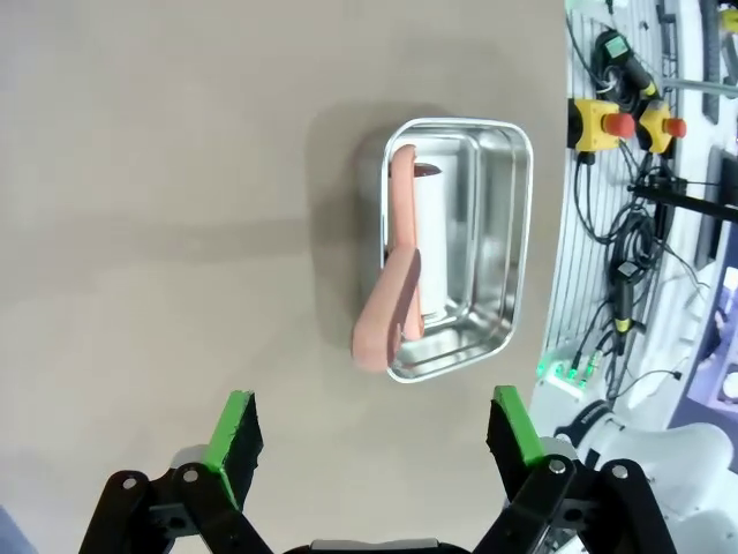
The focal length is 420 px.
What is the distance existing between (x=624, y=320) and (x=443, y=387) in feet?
1.863

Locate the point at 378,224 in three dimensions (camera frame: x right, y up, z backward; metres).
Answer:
(0.007, 0.036, -0.252)

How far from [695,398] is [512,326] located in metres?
0.847

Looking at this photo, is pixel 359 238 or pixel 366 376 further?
pixel 366 376

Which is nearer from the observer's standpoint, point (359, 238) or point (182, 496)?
point (182, 496)

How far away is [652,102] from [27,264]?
91.9 cm

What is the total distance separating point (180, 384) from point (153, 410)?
3.1cm

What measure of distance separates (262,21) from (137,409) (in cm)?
28.3

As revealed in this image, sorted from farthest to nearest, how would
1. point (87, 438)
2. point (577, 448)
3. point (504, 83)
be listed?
point (577, 448) → point (504, 83) → point (87, 438)

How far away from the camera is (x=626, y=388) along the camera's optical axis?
904mm

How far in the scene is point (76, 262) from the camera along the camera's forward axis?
22.2 cm

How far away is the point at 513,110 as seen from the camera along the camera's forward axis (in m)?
0.333

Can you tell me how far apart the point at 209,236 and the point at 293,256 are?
6.1cm

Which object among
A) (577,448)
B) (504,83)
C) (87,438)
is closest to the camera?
(87,438)

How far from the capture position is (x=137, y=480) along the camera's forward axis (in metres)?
0.088

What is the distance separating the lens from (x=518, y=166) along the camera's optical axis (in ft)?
0.962

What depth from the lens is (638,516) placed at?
0.071 metres

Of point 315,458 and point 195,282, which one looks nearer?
point 195,282

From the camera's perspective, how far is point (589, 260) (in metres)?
0.688

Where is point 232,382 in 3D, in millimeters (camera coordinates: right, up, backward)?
(-102, -74, -299)

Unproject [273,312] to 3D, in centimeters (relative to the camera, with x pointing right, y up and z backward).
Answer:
(-6.7, -2.0, -29.6)

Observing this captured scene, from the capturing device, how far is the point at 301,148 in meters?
0.267

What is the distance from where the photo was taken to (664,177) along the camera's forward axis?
707 mm
